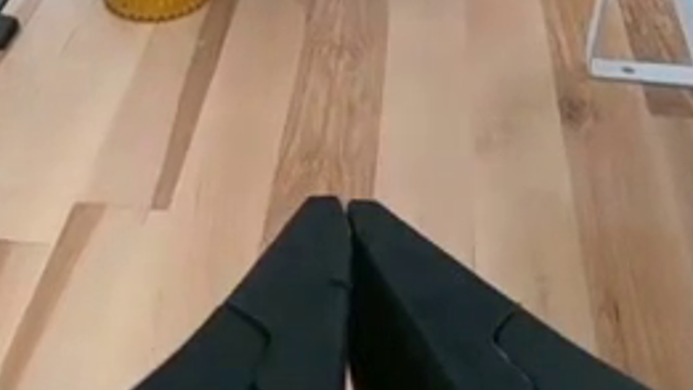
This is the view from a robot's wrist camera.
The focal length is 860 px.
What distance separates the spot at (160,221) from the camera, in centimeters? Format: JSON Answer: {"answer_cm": 37.5}
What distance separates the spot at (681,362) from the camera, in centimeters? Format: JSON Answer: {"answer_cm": 33.3}
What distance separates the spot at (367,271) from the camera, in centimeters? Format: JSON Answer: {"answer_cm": 8.6}
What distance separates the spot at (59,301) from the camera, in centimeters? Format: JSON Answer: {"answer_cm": 34.3}
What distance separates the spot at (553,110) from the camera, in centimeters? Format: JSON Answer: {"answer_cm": 43.4}
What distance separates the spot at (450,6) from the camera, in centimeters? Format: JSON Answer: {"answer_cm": 49.6}
